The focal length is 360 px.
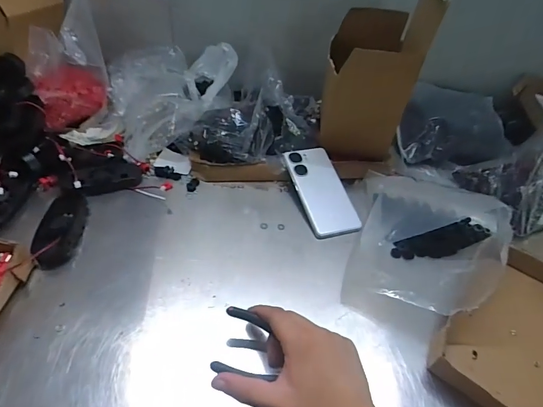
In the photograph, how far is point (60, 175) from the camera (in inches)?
22.04

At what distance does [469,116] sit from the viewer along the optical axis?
0.678 metres

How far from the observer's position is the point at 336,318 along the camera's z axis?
0.433m

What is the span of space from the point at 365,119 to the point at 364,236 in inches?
8.00

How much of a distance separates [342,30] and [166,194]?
0.414 m

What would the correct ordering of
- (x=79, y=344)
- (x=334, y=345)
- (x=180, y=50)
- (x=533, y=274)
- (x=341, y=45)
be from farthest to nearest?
(x=180, y=50)
(x=341, y=45)
(x=533, y=274)
(x=79, y=344)
(x=334, y=345)

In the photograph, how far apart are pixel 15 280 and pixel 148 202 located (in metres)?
0.196

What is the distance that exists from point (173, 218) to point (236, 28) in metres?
0.501

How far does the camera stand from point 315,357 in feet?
1.073

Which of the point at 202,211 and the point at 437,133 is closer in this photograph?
the point at 202,211

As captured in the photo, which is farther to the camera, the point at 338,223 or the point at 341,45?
the point at 341,45

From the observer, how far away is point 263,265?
482 millimetres

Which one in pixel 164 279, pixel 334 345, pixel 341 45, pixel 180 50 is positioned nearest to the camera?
pixel 334 345

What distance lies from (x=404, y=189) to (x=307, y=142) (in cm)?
18.9

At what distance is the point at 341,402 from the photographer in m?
0.312

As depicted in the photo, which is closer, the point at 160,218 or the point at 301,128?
the point at 160,218

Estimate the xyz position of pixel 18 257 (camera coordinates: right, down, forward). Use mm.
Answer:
(-293, 62, 419)

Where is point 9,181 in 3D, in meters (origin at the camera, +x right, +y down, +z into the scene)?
(-0.380, -0.032, 0.522)

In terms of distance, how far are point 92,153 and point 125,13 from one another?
301mm

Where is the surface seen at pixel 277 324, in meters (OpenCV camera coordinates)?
(0.006, 0.118, 0.358)

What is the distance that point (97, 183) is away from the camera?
21.28 inches

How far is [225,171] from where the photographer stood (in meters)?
0.592

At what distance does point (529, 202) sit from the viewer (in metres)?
0.532
